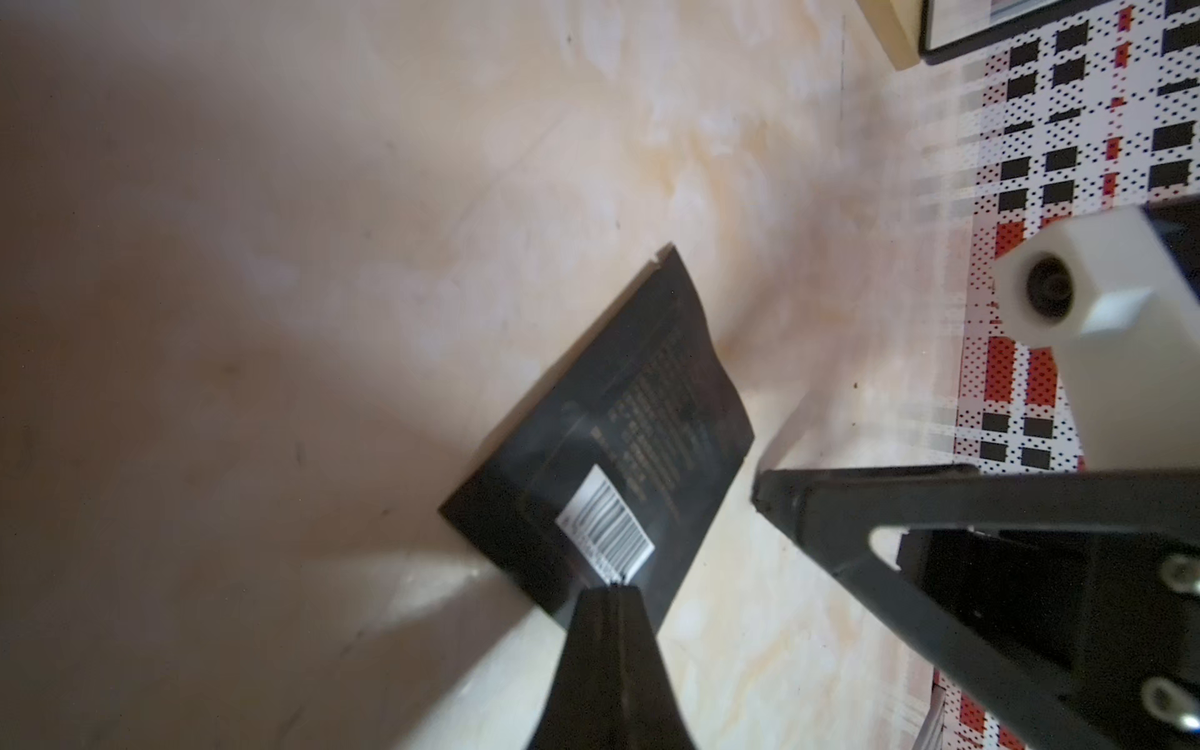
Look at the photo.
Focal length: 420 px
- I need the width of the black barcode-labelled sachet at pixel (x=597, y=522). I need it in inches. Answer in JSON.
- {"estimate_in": 0.7}
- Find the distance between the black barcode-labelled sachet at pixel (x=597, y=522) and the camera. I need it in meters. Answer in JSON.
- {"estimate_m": 0.109}
